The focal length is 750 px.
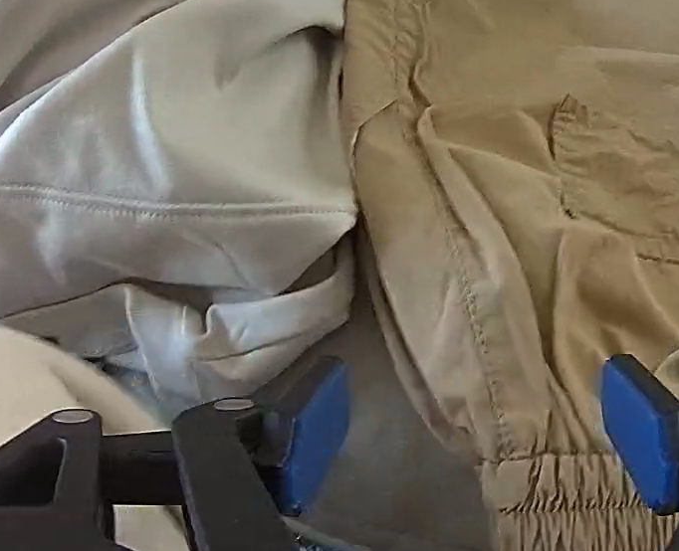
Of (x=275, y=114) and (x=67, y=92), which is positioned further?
(x=275, y=114)

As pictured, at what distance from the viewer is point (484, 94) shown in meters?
0.291

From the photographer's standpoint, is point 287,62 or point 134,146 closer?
point 134,146

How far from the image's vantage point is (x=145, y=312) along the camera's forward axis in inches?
9.27

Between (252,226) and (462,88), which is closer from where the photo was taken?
(252,226)

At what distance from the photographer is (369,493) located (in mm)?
251

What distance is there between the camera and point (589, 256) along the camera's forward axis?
241mm

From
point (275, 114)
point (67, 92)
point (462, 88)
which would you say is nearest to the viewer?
point (67, 92)

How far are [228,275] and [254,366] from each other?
3.0 centimetres

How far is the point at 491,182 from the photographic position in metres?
0.259

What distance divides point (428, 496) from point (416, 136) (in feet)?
0.426

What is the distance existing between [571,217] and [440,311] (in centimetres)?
6.9

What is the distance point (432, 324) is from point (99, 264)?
0.106 metres

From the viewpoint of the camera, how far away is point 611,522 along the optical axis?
7.98 inches

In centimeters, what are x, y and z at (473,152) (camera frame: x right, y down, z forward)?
(4.8, -4.5, 26.3)

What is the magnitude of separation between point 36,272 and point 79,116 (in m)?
0.055

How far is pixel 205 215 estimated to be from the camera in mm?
218

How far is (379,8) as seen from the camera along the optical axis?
27.9 centimetres

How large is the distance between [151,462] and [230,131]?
0.473 ft

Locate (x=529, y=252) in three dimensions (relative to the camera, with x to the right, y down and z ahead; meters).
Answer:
(0.064, -0.008, 0.245)

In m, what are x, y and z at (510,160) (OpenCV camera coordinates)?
(0.063, -0.042, 0.266)

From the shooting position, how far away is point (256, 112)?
0.766 feet

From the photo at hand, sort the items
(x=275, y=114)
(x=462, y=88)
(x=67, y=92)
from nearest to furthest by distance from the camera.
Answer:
(x=67, y=92) < (x=275, y=114) < (x=462, y=88)
